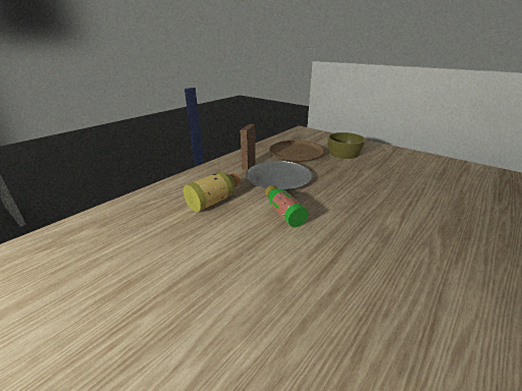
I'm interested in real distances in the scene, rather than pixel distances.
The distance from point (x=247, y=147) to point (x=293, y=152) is 192 millimeters.
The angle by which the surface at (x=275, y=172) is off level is 0°.
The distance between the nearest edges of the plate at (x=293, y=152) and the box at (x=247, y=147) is 60 millimeters.
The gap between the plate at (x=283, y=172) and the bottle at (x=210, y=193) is 36 millimeters.
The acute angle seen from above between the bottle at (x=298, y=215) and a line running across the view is 65°.
